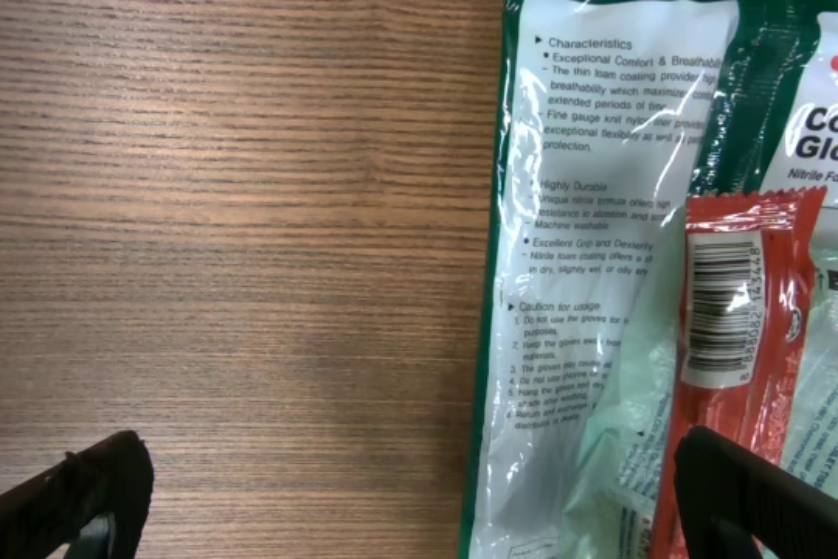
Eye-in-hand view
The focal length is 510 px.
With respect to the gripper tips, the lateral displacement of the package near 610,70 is 4.9 centimeters right.
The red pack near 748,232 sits 8.0 centimeters from the gripper's fingertips.
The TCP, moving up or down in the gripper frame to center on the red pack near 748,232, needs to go 3.7 centimeters up.
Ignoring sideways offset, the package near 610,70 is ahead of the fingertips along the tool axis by 6.3 centimeters.
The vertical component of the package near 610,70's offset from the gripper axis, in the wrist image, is 6.4 centimeters up.
